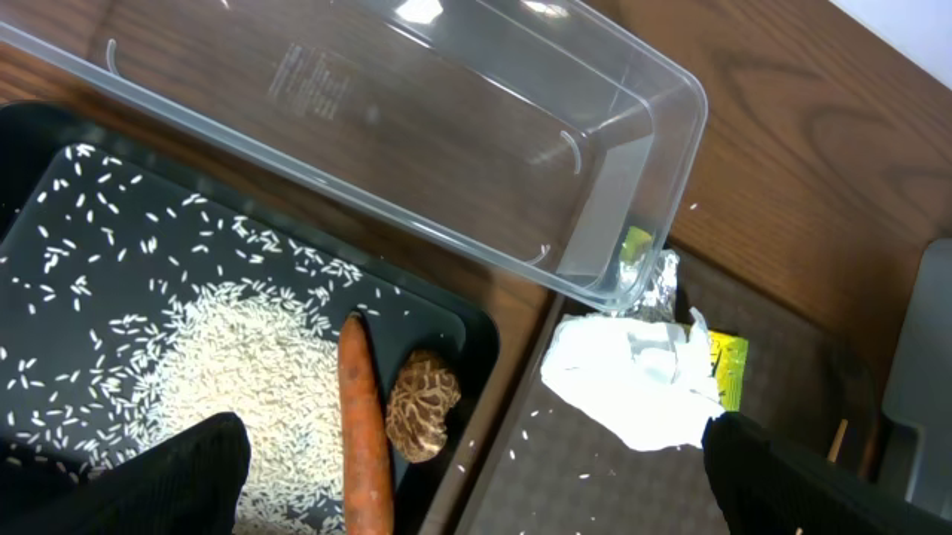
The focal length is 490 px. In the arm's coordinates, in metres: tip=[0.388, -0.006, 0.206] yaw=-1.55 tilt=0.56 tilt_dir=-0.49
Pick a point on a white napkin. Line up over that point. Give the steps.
White napkin: pixel (626, 369)
Spot straight below the gripper: (377, 332)
Gap right in the image ≈ 0.155 m
Gap up in the image ≈ -0.024 m
Image right, in the arm's axes = (cos(yaw), sin(yaw)) = (cos(-1.55), sin(-1.55)) = (0.021, -1.000)
Image up, in the arm's axes = (-sin(yaw), cos(yaw)) = (1.000, 0.021)
Move = gap right × image right + gap up × image up = 0.155 × (0.021, -1.000) + (-0.024) × (1.000, 0.021) = (-0.021, -0.156) m
Goal = tip + move = (0.388, -0.006) + (-0.021, -0.156) = (0.367, -0.162) m
Length of the move = √((-0.021)² + (-0.156)²) = 0.157 m
Lined up before moving (within 0.02 m)? 0.157 ≥ 0.02, so no
